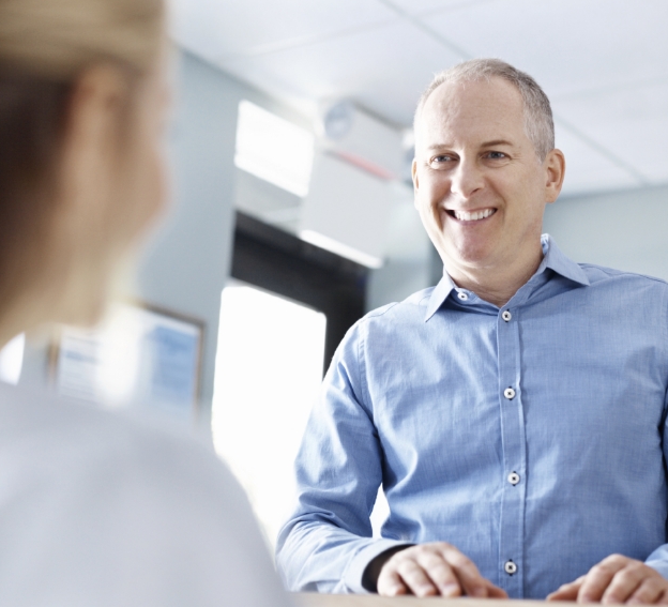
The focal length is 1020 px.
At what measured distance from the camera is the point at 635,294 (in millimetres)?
1503

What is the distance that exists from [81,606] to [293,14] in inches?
122

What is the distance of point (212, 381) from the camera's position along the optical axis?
3.70 meters

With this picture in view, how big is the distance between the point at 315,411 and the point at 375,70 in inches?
95.1

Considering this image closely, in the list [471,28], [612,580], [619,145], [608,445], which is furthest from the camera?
[619,145]

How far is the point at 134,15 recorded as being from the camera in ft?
1.64

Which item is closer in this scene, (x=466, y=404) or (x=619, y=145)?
(x=466, y=404)

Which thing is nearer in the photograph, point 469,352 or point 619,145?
point 469,352

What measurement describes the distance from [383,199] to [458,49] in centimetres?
86

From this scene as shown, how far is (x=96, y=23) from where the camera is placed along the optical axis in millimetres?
485

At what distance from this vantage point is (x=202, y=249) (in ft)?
12.2

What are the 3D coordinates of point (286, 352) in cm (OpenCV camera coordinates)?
(-22, 23, 470)

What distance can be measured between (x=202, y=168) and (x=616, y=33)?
1.50m

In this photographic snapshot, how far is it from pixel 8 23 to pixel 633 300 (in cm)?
119

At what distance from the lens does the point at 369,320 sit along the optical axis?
160 cm

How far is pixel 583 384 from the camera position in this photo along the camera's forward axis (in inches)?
56.3

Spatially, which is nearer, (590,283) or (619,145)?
(590,283)

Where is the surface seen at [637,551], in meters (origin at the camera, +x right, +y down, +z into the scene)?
(0.39, 0.32, 1.33)

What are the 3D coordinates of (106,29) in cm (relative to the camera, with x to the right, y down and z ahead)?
(-11, -13, 49)

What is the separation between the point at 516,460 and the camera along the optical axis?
139cm

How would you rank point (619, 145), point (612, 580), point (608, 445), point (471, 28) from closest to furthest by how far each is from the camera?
point (612, 580)
point (608, 445)
point (471, 28)
point (619, 145)

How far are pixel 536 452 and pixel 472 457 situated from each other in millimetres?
88

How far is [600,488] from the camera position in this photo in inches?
53.2
